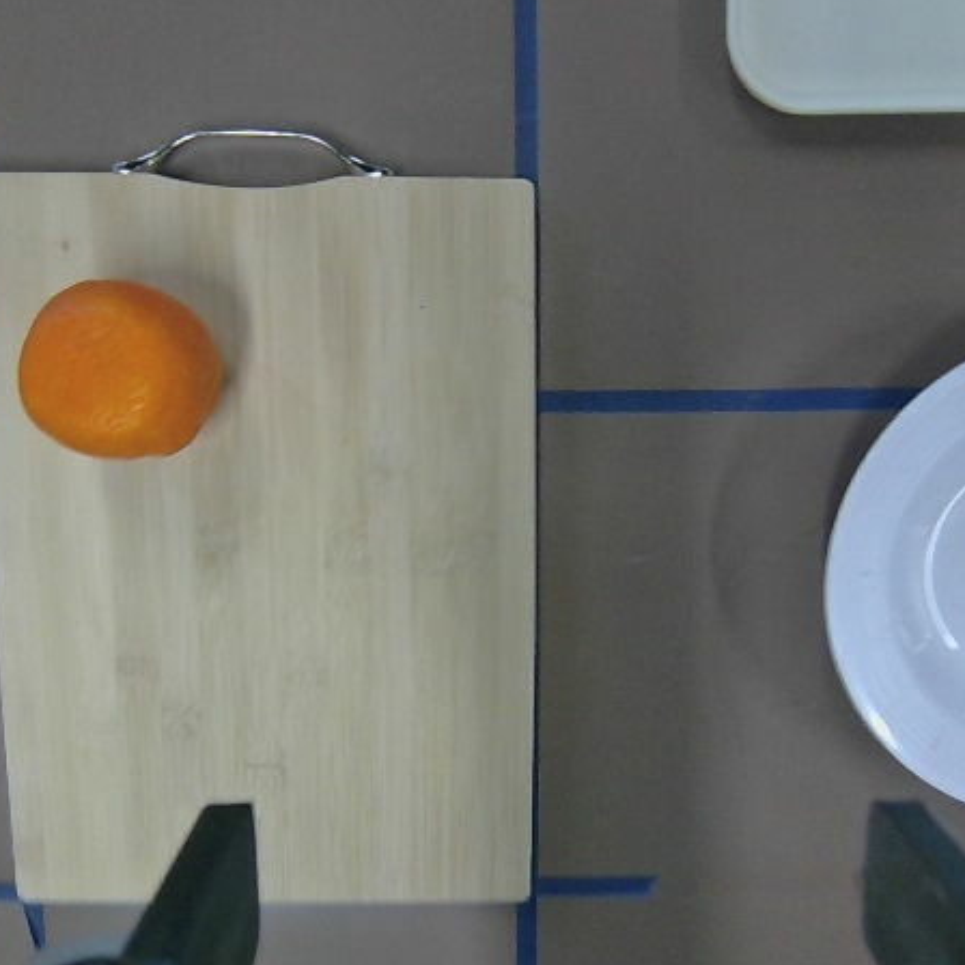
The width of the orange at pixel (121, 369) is 7 cm.
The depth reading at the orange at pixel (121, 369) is 37 cm.
